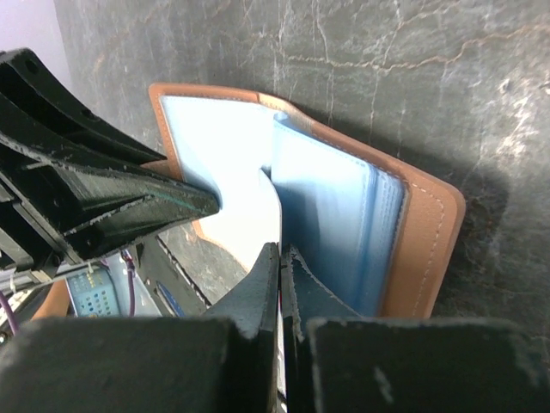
Q: Find out if the surface at <406, 88> is farther than 20 centimeters from the camera
A: No
Q: Say how far the surface at <21, 110> is from the surface at <460, 305>. In centimeters, please. Roughly is fine. Leave out the unit.
A: 19
Q: Judge whether the surface at <11, 48> lies more than 26 centimeters away from the camera.
A: Yes
Q: In this photo, does the surface at <333, 188> lie less than 9.1 centimeters from the point the shot was taken from?
A: No
